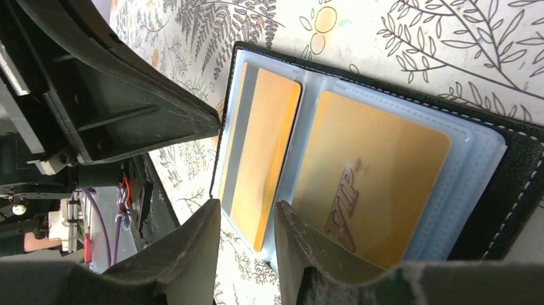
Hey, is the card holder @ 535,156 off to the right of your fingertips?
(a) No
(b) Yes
b
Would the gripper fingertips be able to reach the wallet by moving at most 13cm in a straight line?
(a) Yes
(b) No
a
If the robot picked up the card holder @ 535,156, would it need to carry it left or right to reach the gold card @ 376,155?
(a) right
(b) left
b
